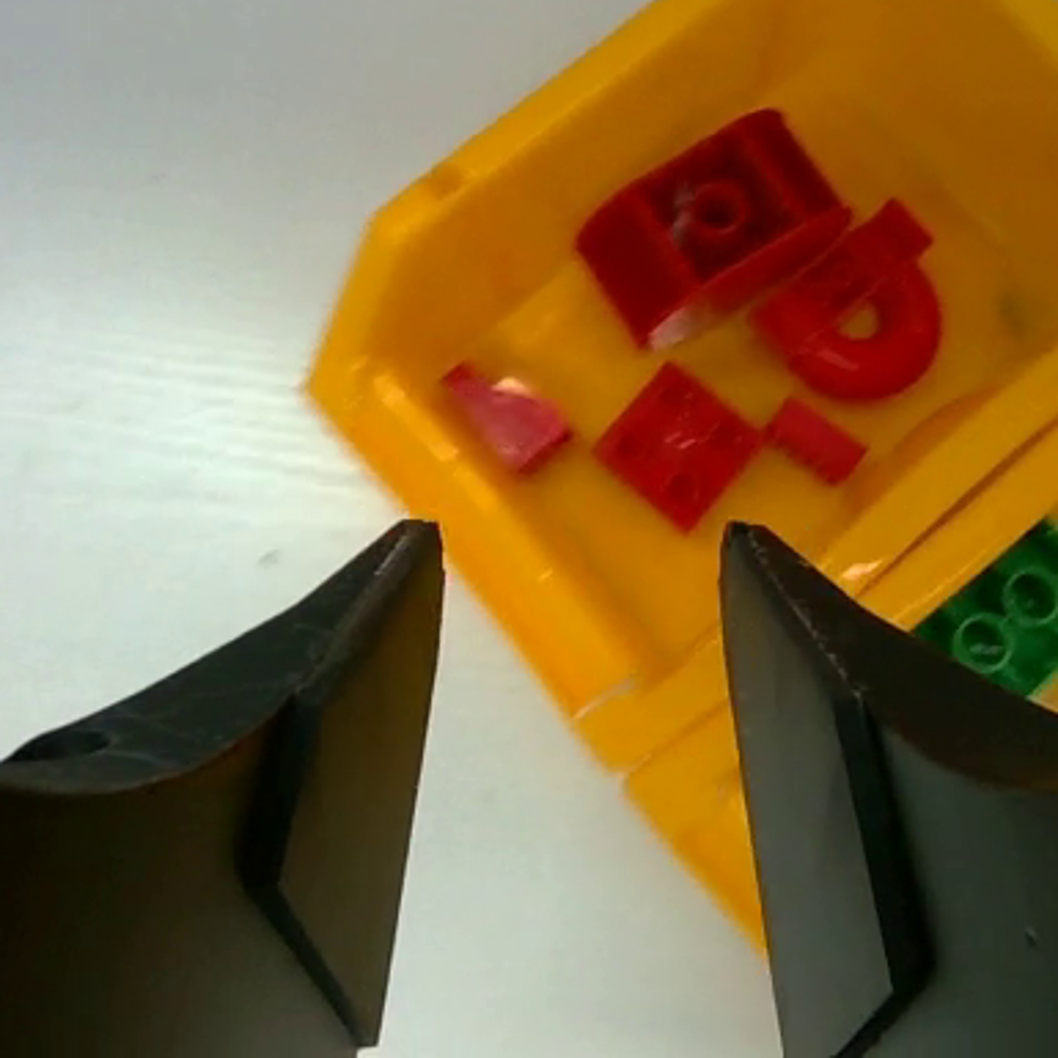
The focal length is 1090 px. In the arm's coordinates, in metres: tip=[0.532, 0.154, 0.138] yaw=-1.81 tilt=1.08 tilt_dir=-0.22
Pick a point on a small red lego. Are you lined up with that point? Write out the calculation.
Small red lego: at (680, 446)
Going straight down, the gripper lands at: (603, 584)
Error right in the image ~ 0.019 m
Error up in the image ~ 0.033 m
Image right, in the arm's axes = (cos(yaw), sin(yaw)) = (cos(-1.81), sin(-1.81)) = (-0.237, -0.972)
Image up, in the arm's axes = (-sin(yaw), cos(yaw)) = (0.972, -0.237)
Move = error right * image right + error up * image up = 0.019 * (-0.237, -0.972) + 0.033 * (0.972, -0.237) = (0.028, -0.026) m
New position = tip + move = (0.532, 0.154) + (0.028, -0.026) = (0.560, 0.128) m
Length of the move = sqrt(0.028**2 + (-0.026)**2) = 0.038 m
Lined up (within 0.02 m)? 0.038 >= 0.02, so no
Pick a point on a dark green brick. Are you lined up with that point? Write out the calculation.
Dark green brick: at (1040, 603)
Going straight down, the gripper lands at: (603, 584)
Error right in the image ~ 0.102 m
Error up in the image ~ -0.005 m
Image right, in the arm's axes = (cos(yaw), sin(yaw)) = (cos(-1.81), sin(-1.81)) = (-0.237, -0.972)
Image up, in the arm's axes = (-sin(yaw), cos(yaw)) = (0.972, -0.237)
Move = error right * image right + error up * image up = 0.102 * (-0.237, -0.972) + (-0.005) * (0.972, -0.237) = (-0.029, -0.098) m
New position = tip + move = (0.532, 0.154) + (-0.029, -0.098) = (0.503, 0.056) m
Length of the move = sqrt((-0.029)**2 + (-0.098)**2) = 0.102 m
Lined up (within 0.02 m)? 0.102 >= 0.02, so no
